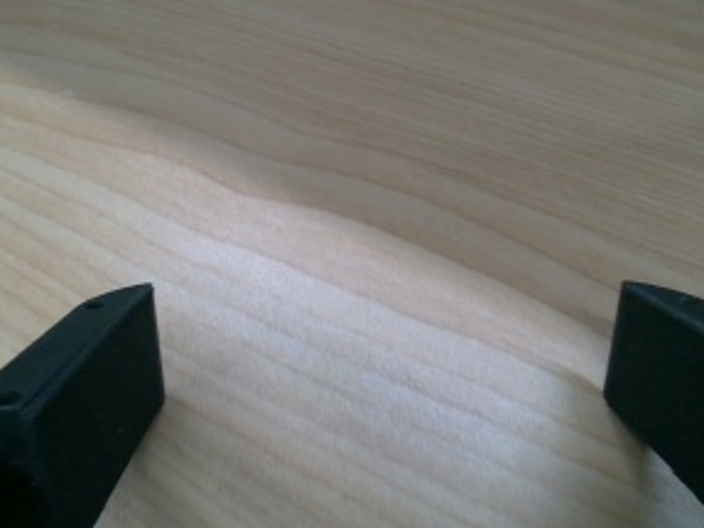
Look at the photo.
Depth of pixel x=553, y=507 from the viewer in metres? Looks like 0.083 m.
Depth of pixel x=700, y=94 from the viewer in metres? Looks like 0.153 m.
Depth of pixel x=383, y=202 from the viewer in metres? Looks like 0.122 m.
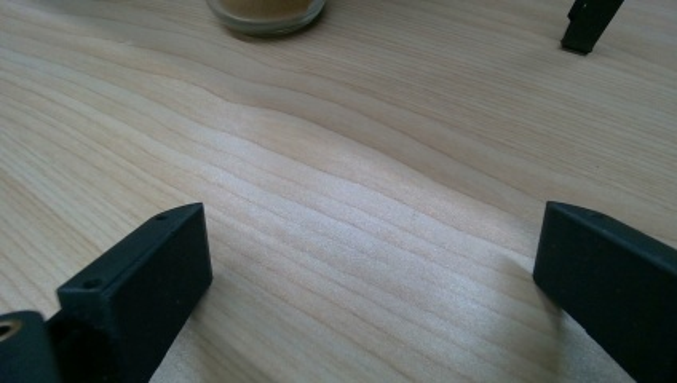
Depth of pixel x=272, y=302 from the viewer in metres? Looks like 0.087 m.
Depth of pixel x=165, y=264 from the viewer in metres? Looks like 0.062 m.
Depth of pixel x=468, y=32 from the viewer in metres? Looks like 0.160 m.
